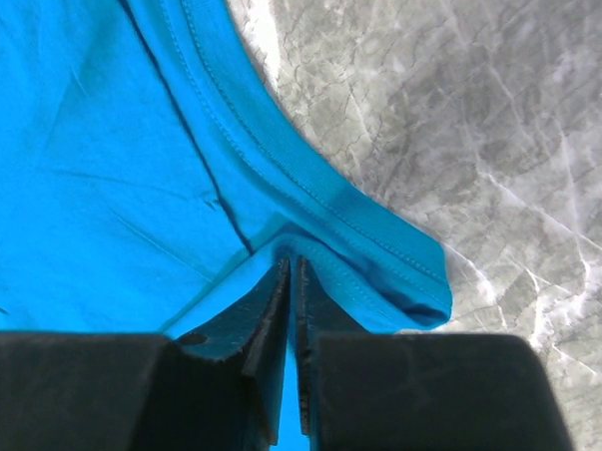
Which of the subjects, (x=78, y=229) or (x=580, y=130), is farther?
(x=78, y=229)

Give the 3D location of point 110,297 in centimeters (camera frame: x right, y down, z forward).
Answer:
(-9.7, 3.7, 20.1)

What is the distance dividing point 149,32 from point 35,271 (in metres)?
0.14

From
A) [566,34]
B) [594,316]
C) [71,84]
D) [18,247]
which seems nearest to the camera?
[566,34]

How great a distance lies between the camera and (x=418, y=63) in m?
0.13

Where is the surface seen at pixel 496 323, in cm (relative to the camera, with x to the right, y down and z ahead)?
(9.0, 4.5, 17.9)

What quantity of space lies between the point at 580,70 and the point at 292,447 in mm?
233

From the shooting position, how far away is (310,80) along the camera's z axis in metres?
0.14

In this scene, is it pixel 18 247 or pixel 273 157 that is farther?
pixel 18 247

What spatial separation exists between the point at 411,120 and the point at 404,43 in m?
0.03

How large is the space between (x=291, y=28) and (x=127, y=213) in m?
0.10

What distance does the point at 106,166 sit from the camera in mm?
166

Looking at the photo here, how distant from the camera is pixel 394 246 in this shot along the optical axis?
162mm

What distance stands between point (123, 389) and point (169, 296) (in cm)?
16.4

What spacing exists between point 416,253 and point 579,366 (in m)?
0.13

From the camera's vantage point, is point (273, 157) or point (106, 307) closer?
point (273, 157)

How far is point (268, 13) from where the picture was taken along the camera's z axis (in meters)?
0.13

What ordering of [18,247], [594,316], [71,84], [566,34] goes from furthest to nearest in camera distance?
[18,247], [594,316], [71,84], [566,34]

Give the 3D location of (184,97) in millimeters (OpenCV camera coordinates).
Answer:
(-44, -48, 148)

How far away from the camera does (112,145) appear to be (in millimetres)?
162

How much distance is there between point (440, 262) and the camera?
0.529 feet

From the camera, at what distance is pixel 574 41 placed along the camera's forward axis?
0.12 m

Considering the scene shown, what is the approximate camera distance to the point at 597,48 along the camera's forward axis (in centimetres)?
12.4
